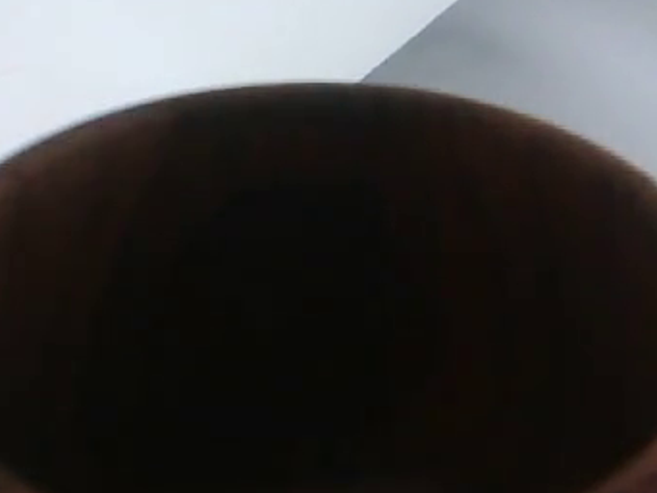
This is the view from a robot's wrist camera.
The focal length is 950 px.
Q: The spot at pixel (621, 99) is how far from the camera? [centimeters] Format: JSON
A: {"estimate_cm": 60.4}
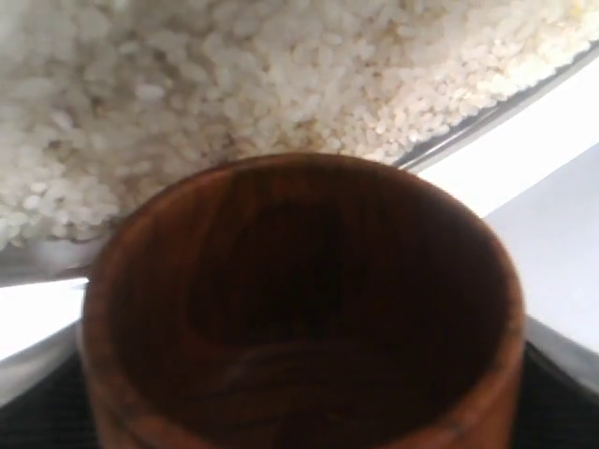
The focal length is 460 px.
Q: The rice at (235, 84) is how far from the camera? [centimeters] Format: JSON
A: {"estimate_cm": 8.9}
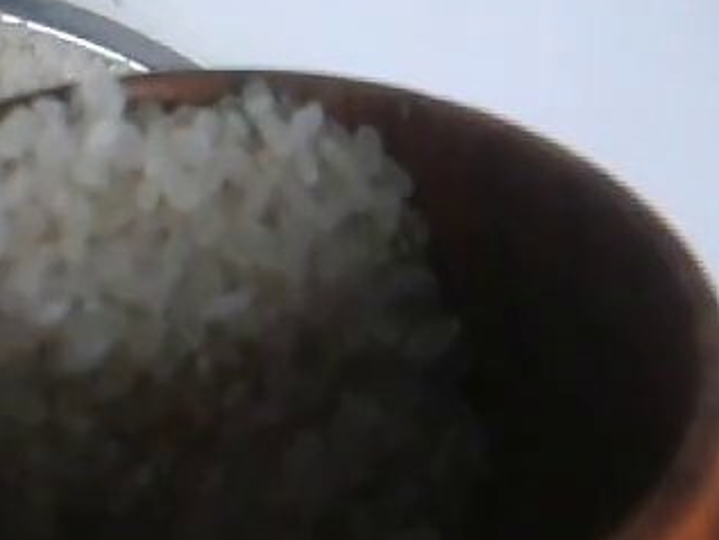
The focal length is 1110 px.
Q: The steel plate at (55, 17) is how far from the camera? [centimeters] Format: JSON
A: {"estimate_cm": 20.8}
